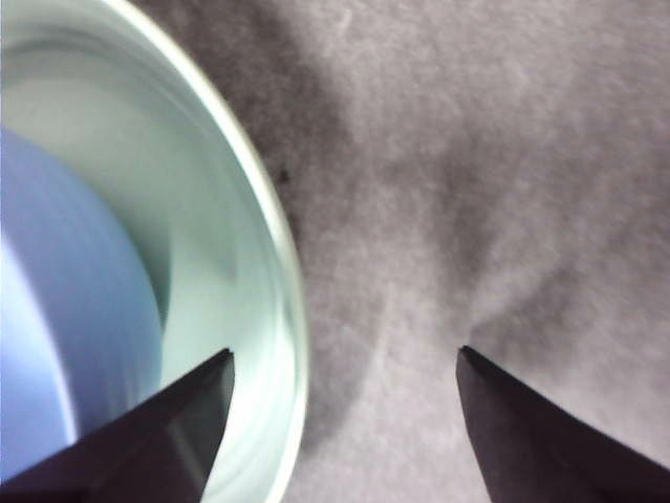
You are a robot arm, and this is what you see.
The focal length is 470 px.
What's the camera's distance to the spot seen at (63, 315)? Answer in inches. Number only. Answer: 3.6
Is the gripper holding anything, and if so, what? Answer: Nothing between its fingers
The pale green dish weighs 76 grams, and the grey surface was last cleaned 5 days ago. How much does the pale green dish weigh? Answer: 76 grams
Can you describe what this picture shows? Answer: A blurry close-up from above shows two dark gripper fingers over a mottled grey surface, with a pale green round dish at the left and a blue rounded object inside it.
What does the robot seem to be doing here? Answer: It seems to be picking up or placing dishes, perhaps a blue item in a pale green dish.
